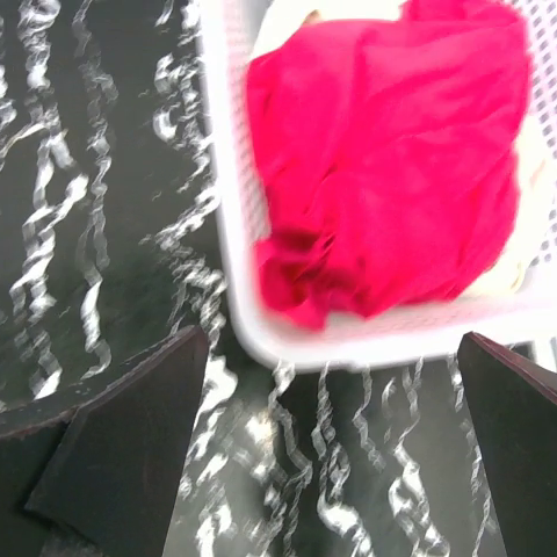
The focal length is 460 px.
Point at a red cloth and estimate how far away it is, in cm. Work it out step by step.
Location: (386, 122)
Edges: (259, 170), (514, 156)
Apparent size = sqrt((514 - 259)^2 + (170 - 156)^2) = 255 px
Actual size: about 18.6 cm
Distance = focal length * actual size / apparent size = 460 * 18.6 / 255 = 33.6 cm
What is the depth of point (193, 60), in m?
0.397
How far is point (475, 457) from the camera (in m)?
0.359
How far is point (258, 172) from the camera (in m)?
0.303
